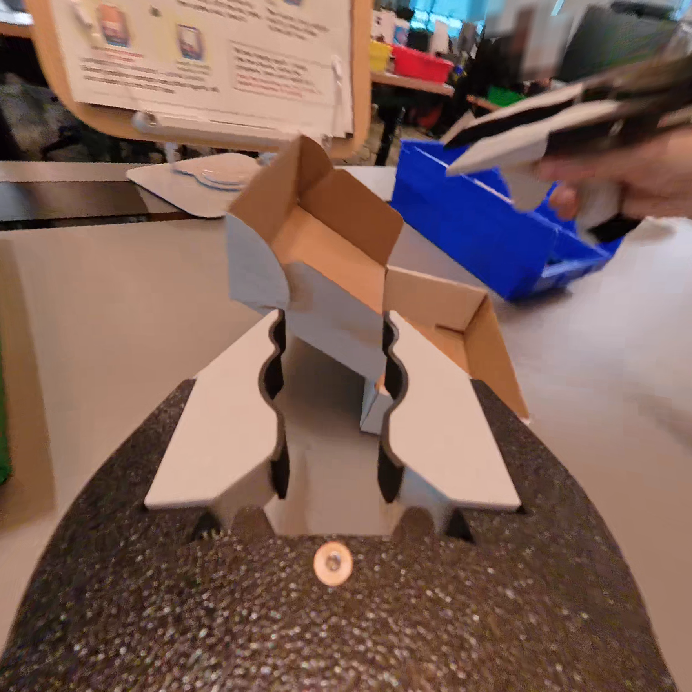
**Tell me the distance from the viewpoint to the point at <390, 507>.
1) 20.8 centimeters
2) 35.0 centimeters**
1

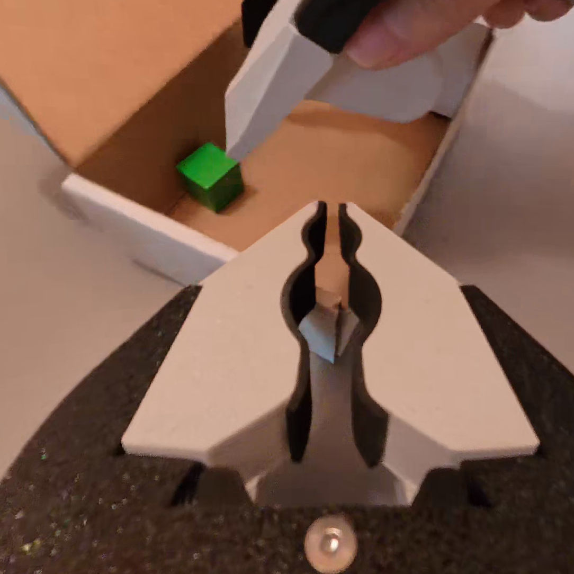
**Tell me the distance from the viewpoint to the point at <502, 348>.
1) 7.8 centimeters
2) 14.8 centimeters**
1

